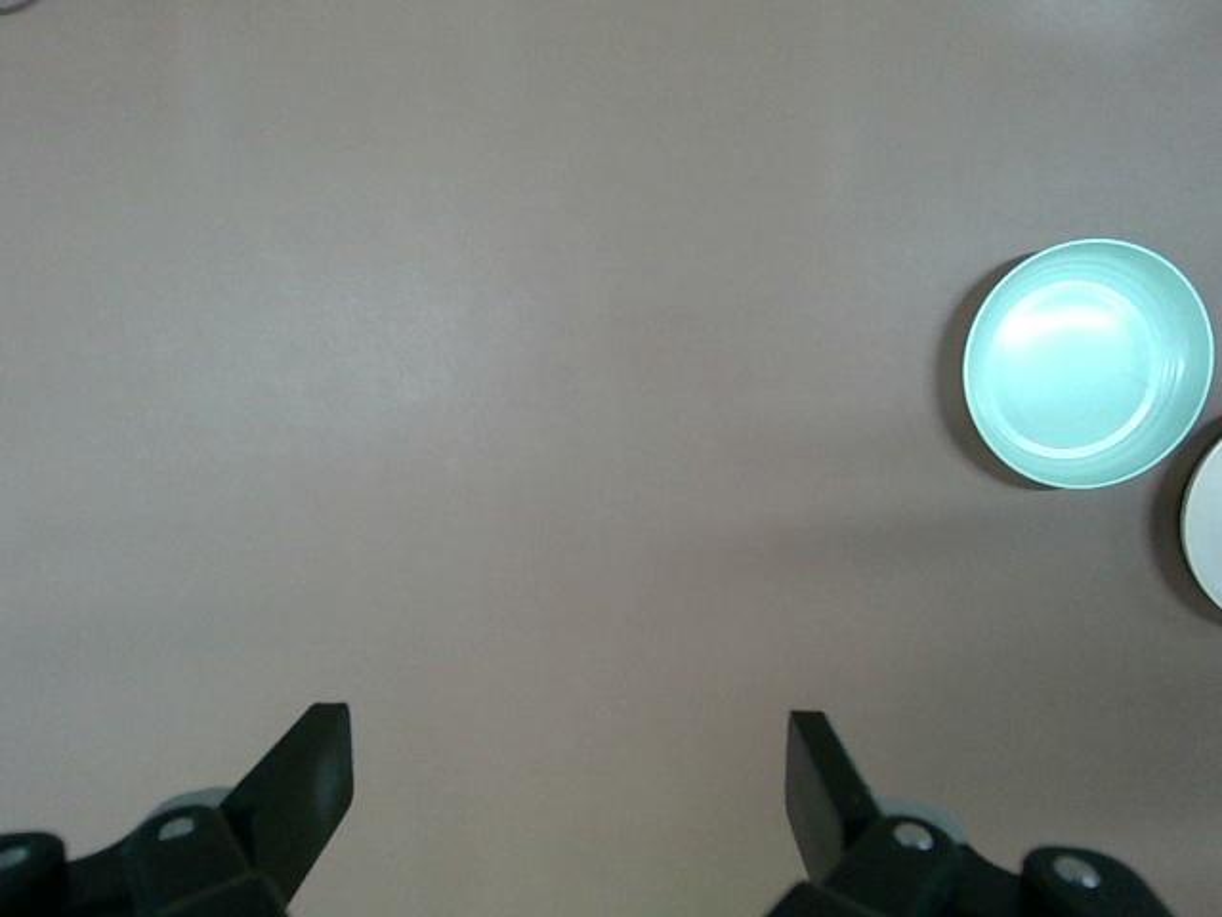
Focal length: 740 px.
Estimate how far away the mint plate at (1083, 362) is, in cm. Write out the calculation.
True span ≈ 19.9 cm
Opposite edges: (1087, 239), (1087, 488)
Span in pixels = 488 - 239 = 249 px
Distance from the camera = focal length · true span / span in pixels = 740 · 19.9 / 249 = 59.1 cm
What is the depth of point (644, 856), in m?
0.665
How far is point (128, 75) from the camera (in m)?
0.599
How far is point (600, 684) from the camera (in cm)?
64.9
